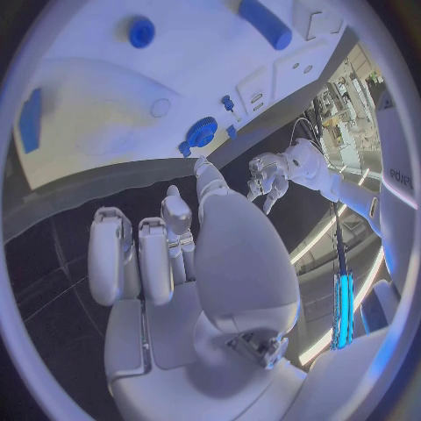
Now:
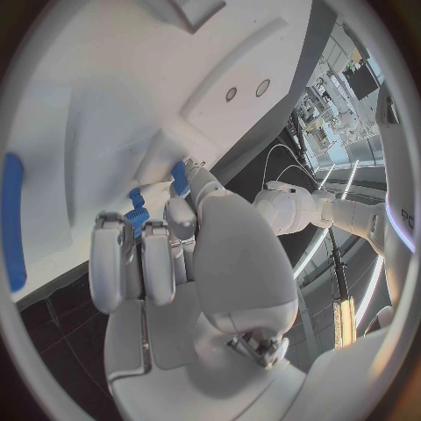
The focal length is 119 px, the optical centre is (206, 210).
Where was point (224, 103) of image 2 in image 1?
[289, 71]
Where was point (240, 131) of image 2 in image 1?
[284, 94]
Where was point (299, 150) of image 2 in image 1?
[315, 134]
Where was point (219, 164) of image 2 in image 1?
[260, 117]
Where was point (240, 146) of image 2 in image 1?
[277, 109]
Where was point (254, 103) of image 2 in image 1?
[299, 79]
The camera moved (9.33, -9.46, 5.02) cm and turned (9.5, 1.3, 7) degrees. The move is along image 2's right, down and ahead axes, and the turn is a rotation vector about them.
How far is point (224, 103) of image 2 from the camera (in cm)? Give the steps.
Match in image 1: (289, 71)
Lens distortion: too large to triangulate
Depth by eye ≈ 9.3 cm
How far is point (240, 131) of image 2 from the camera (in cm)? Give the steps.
Match in image 1: (284, 94)
Lens distortion: too large to triangulate
Depth by eye ≈ 17.6 cm
